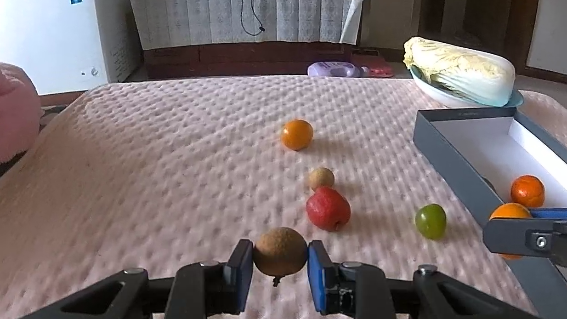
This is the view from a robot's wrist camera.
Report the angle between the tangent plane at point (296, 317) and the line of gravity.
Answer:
90°
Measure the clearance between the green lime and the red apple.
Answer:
5.7 cm
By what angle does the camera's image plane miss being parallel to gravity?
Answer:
34°
